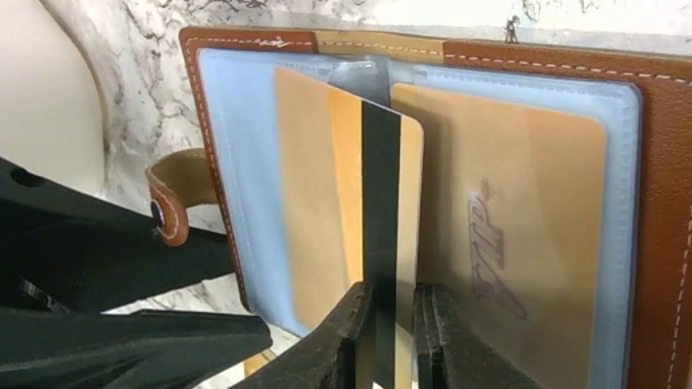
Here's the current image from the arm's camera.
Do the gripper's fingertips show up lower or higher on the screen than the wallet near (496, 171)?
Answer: lower
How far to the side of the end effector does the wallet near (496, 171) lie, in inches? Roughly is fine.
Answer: right 1
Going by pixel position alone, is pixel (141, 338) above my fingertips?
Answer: no
